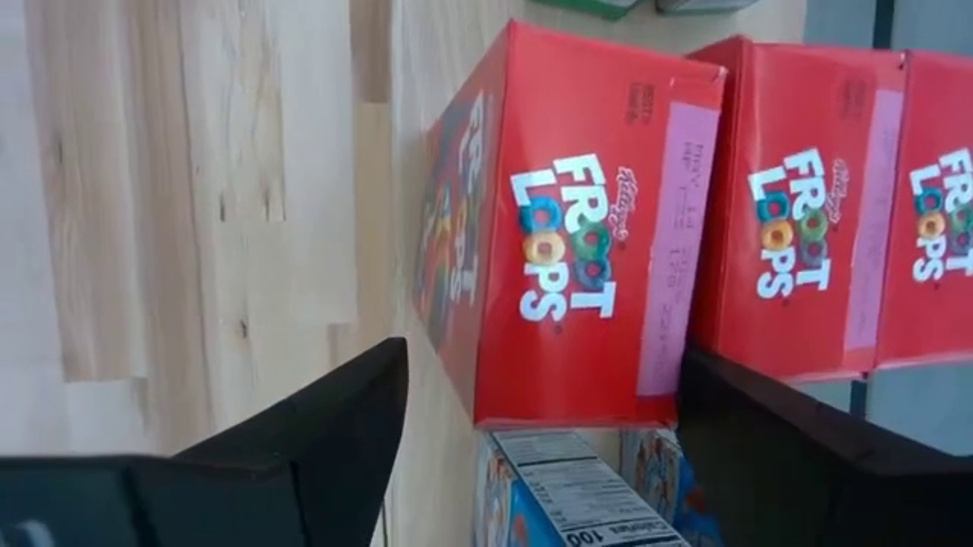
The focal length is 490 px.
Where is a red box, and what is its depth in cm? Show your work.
Pixel: (575, 128)
Endpoints: (531, 425), (587, 40)
Apparent span = sqrt((587 - 531)**2 + (425 - 40)**2) = 389 px
Real span ~ 6.7 cm
Distance from the camera = focal length * real span / apparent span = 490 * 6.7 / 389 = 8.4 cm
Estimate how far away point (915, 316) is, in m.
0.108
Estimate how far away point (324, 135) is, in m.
0.322
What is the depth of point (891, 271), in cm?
10.4
